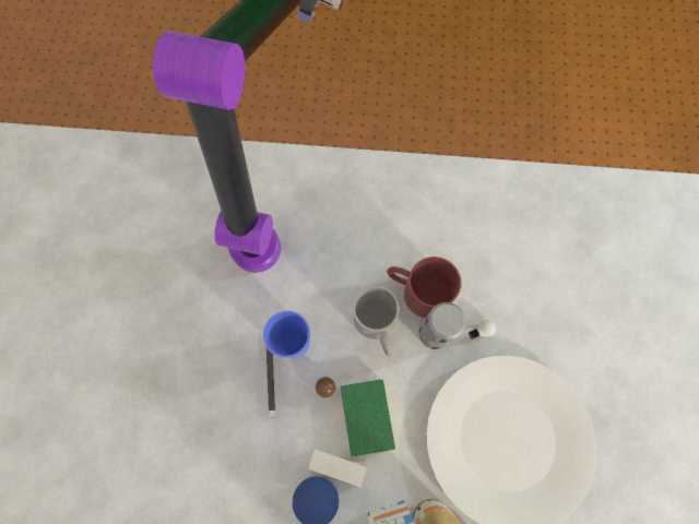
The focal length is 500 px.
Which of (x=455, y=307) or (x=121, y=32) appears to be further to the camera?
(x=121, y=32)

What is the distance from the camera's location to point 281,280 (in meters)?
0.867

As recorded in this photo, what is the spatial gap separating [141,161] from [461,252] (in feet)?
2.016

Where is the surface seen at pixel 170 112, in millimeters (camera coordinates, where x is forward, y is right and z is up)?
(1986, -709, 592)

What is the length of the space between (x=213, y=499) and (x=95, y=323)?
1.158 ft

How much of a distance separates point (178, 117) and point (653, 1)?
79.34 inches

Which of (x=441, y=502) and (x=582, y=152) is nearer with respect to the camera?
(x=441, y=502)

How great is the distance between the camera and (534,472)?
767 mm

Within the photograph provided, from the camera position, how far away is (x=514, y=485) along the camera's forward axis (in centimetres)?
76.3

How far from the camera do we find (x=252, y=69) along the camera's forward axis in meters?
2.035

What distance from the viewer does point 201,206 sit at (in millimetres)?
909

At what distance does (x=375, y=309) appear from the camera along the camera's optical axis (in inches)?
33.24

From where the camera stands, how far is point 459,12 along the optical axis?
2.092m

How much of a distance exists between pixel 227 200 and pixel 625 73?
6.363ft

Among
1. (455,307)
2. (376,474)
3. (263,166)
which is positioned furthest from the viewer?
(263,166)

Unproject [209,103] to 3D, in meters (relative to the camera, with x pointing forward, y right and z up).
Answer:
(0.519, -0.146, 0.165)

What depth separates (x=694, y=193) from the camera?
89.5cm
